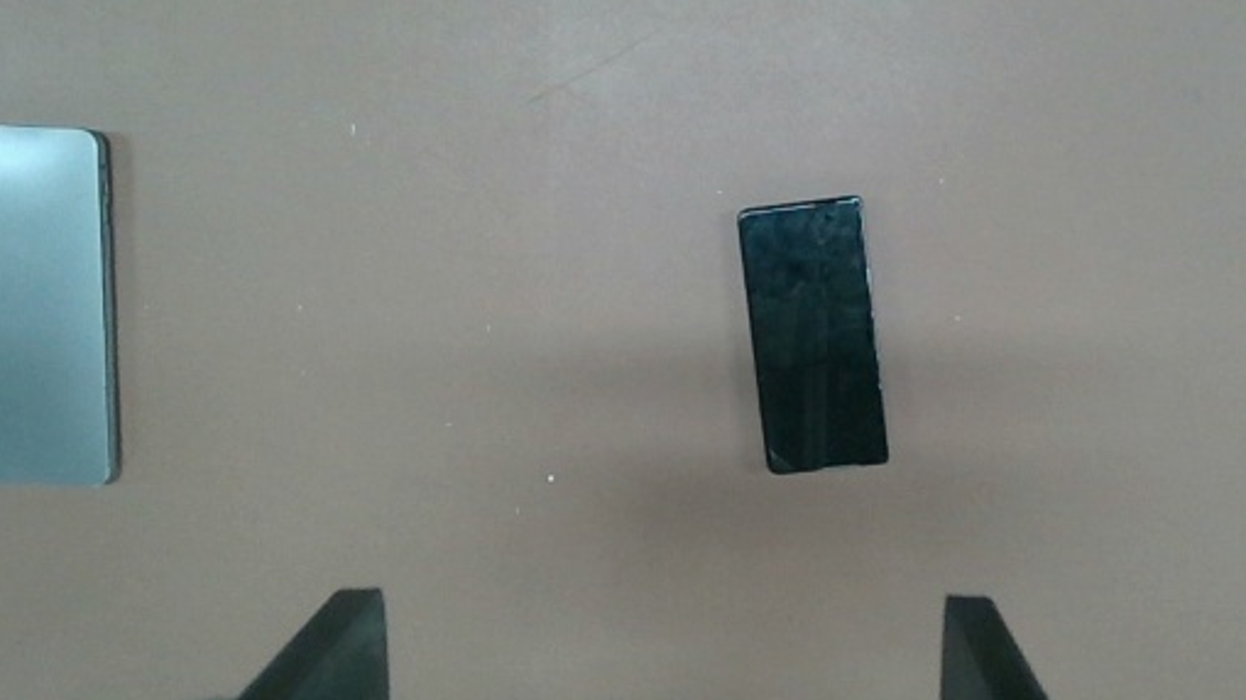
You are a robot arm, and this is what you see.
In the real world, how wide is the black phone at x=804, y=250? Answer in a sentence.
In reality, the black phone at x=804, y=250 is 3 inches wide.

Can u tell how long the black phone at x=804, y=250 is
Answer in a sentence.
Lengthwise, the black phone at x=804, y=250 comes in at around 6 inches.

